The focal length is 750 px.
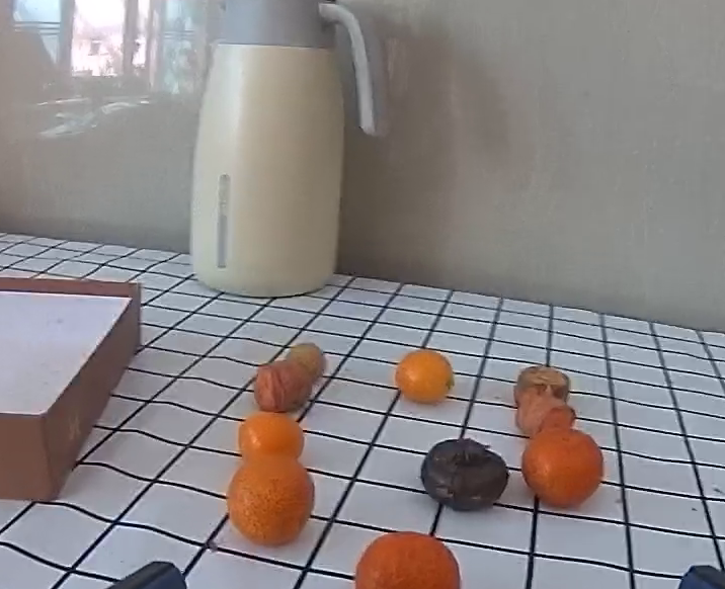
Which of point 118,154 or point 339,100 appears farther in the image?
point 118,154

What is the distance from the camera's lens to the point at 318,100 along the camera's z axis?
2.030ft

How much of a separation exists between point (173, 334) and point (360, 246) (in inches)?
10.08

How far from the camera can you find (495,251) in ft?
2.37

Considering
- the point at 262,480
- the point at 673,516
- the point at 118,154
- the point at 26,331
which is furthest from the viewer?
the point at 118,154

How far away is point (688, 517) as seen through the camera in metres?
0.35

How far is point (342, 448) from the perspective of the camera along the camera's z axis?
40.8cm

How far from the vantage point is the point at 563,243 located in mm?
703

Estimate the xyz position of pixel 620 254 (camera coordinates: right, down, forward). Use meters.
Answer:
(0.243, -0.042, 0.690)

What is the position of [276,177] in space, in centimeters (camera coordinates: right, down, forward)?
(-7.1, -9.7, 61.9)

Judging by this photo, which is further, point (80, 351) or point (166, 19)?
point (166, 19)

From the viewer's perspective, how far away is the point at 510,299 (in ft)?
2.39

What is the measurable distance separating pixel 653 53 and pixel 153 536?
58.5cm

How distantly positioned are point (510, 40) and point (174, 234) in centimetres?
40.1

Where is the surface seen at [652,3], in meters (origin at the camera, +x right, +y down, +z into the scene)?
(0.258, -0.277, 0.627)

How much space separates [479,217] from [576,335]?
163 millimetres

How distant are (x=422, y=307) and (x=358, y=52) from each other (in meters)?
0.23

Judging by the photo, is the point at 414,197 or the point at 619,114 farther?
the point at 414,197

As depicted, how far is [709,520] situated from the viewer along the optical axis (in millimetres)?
350

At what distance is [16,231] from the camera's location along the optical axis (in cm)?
86.1

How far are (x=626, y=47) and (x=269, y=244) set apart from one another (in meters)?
0.37

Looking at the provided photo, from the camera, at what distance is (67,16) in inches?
30.67

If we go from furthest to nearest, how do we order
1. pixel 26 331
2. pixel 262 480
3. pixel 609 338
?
pixel 609 338 > pixel 26 331 > pixel 262 480
